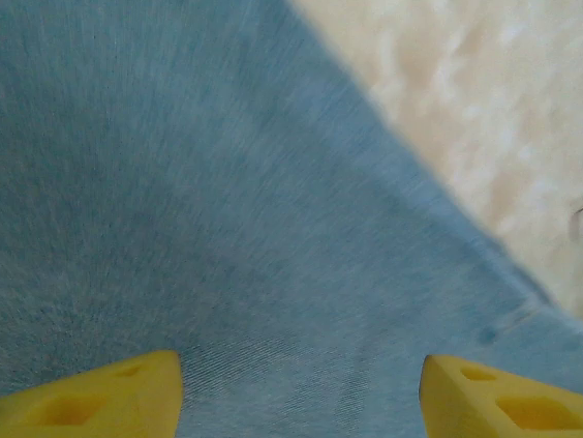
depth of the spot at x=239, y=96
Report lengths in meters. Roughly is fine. Close to 0.18 m.
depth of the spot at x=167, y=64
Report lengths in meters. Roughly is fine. Close to 0.16 m.
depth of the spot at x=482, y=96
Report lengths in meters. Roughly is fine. Close to 0.28 m.
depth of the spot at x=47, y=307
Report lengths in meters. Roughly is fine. Close to 0.15 m.
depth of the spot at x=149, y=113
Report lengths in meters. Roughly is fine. Close to 0.16 m.
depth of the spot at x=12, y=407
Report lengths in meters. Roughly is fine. Close to 0.07 m.
